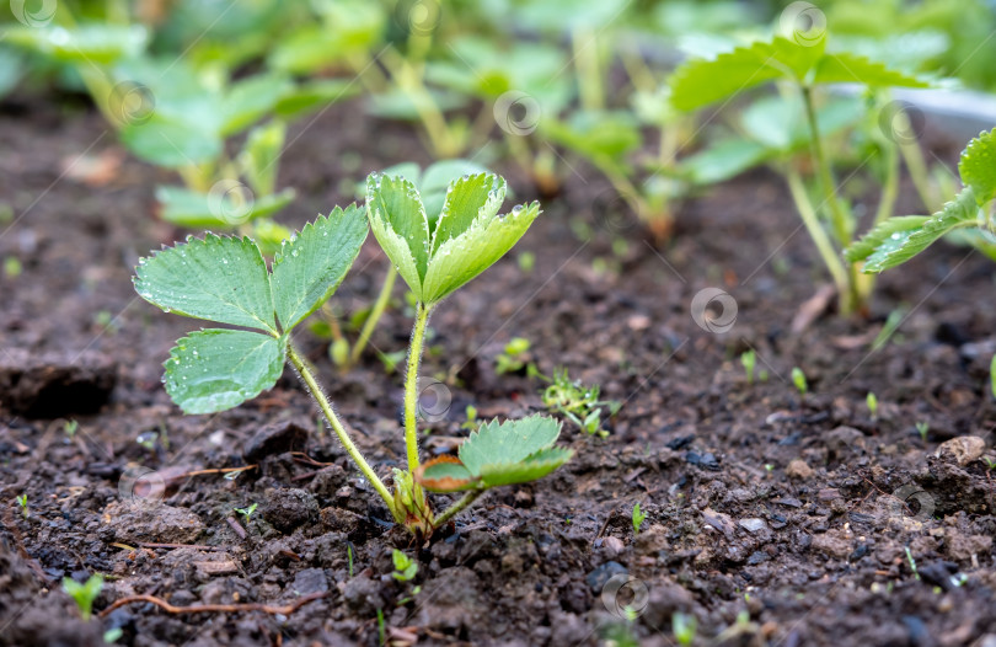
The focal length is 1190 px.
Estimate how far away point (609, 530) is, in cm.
41.1
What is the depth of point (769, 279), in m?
0.61
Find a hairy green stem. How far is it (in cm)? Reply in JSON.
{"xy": [341, 429], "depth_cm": 39.4}
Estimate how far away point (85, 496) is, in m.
0.44
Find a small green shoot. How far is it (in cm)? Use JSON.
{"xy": [578, 404], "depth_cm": 46.5}
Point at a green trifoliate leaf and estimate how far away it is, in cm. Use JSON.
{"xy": [448, 235], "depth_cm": 40.4}
